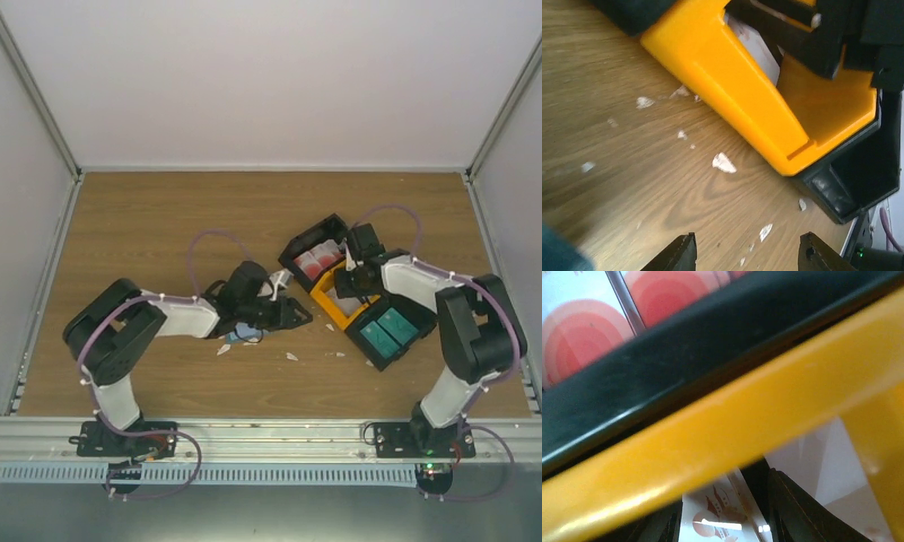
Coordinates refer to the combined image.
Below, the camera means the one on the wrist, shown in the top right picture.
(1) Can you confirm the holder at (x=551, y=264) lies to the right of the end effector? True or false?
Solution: false
